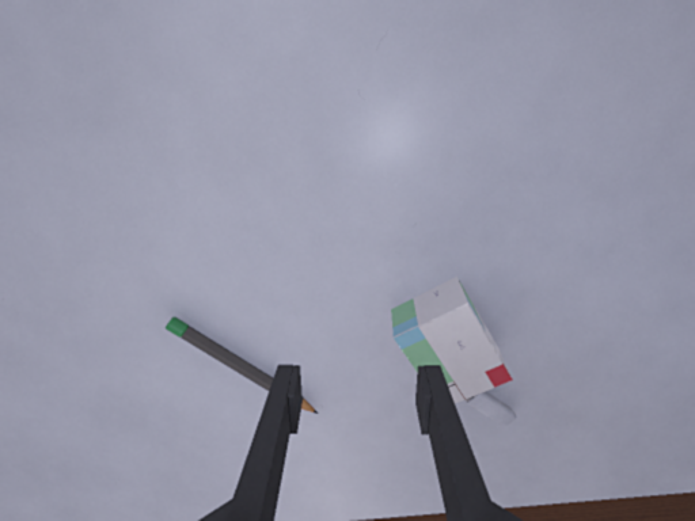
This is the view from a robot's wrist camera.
the box at x=449, y=339 depth value - 23.3cm.
the box at x=449, y=339–the USB stick at x=492, y=407 distance - 8.9cm.
estimated 3D distance, the pencil at x=224, y=356 to the surface at x=57, y=79 - 18.7cm.
the surface at x=67, y=14/the pencil at x=224, y=356 farther from lens - The pencil at x=224, y=356.
range offset the USB stick at x=492, y=407 behind the surface at x=383, y=33 - 8.5cm.
